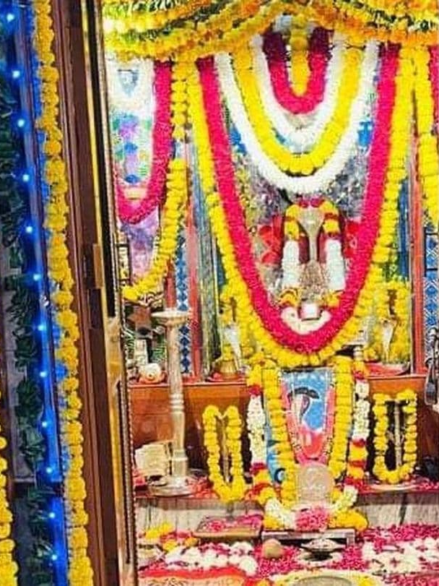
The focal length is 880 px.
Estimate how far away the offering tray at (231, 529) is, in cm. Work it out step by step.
Endpoints: (194, 530), (262, 528)
True span: about 34.1 cm
Span in pixels = sqrt((262 - 194)^2 + (530 - 528)^2) = 68 px
Depth = focal length * true span / span in pixels = 880 * 34.1 / 68 = 441.3 cm
